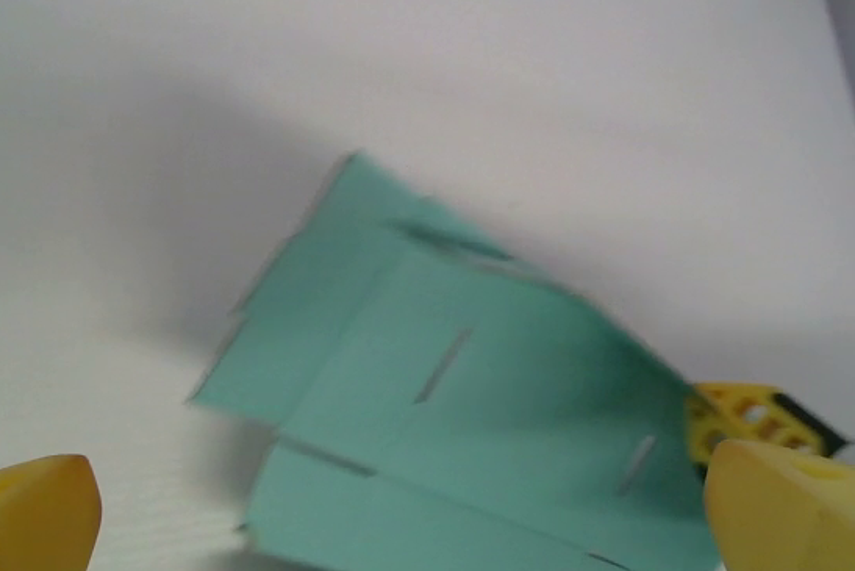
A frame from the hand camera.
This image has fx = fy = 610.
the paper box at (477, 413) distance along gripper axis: 120 mm
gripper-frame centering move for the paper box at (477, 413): right by 35 mm, down by 89 mm
